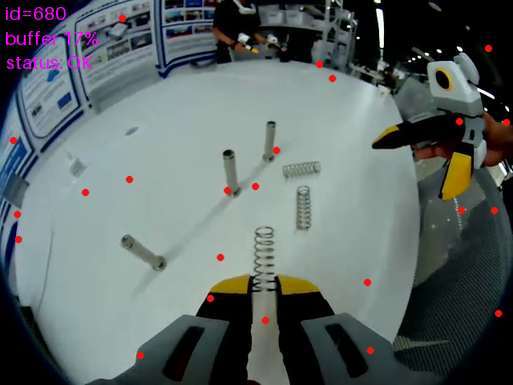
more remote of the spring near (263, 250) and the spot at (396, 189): spot at (396, 189)
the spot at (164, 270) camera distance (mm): 138
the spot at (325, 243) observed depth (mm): 163
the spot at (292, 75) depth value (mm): 669
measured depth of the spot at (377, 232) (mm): 170
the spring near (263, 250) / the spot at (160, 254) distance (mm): 108
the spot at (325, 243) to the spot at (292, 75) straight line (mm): 824
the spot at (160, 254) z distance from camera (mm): 147
